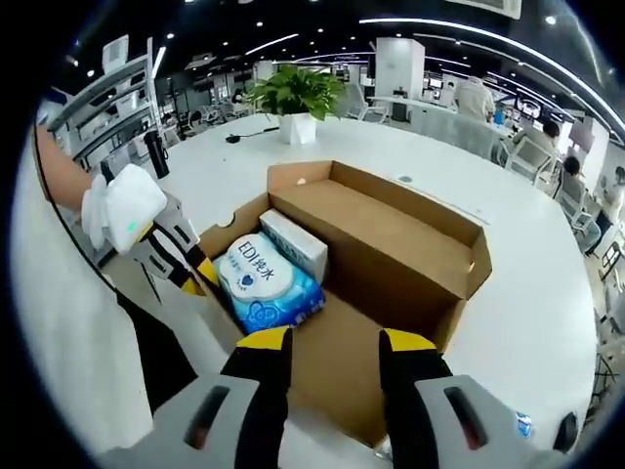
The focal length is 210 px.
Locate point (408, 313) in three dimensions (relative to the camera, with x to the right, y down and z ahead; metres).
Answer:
(0.093, 0.086, 0.215)

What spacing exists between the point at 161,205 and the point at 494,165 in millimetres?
1111

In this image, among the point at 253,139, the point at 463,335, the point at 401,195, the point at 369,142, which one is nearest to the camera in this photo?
the point at 463,335

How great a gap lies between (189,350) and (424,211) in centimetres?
41.1

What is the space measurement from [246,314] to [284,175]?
0.214 m

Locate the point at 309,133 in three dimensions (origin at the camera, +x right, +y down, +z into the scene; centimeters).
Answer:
(-7.5, -41.6, 73.3)

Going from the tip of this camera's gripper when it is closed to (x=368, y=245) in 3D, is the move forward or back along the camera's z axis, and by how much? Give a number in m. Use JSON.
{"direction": "forward", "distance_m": 0.085}

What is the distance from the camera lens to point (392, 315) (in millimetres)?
235

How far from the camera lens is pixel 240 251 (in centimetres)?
24.8

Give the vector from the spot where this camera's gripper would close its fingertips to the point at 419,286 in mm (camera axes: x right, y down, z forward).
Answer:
(81, -7, 62)

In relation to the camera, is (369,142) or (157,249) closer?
(157,249)

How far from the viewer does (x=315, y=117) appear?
25.07 inches

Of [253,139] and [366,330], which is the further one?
[253,139]

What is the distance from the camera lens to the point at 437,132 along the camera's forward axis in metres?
1.083

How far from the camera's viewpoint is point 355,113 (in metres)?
2.368

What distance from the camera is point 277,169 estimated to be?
0.295 meters

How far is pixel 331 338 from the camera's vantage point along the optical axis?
0.226 m

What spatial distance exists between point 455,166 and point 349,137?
451mm

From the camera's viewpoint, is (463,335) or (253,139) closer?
(463,335)

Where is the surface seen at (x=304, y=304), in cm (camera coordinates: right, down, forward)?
(-2.6, 7.2, 21.8)

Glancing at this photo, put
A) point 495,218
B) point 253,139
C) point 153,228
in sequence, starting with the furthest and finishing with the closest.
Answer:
point 253,139 → point 495,218 → point 153,228

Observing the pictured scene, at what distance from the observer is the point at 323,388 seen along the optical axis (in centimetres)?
18.1

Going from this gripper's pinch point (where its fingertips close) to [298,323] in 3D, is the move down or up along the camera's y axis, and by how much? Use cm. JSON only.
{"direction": "down", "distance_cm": 4.4}

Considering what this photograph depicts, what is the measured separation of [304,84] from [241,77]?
6.078 m

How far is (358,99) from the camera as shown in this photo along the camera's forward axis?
2.161m

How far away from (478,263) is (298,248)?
21.5 cm

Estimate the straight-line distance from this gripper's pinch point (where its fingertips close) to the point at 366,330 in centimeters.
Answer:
12.3
